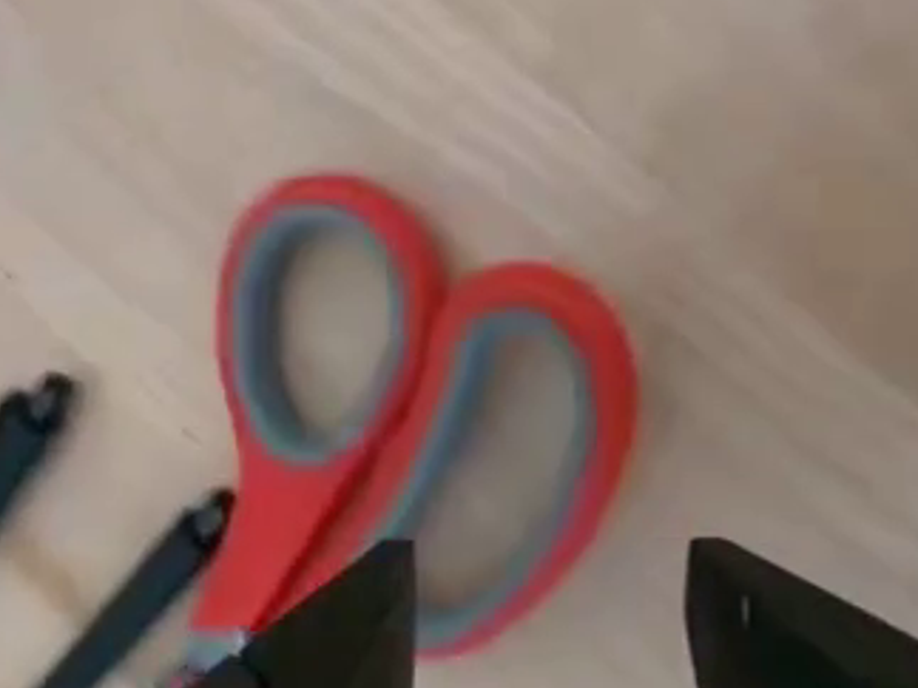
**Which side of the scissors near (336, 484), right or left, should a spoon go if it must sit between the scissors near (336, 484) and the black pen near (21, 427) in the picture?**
Left

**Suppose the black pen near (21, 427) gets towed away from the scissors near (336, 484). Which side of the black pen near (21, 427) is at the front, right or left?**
Left

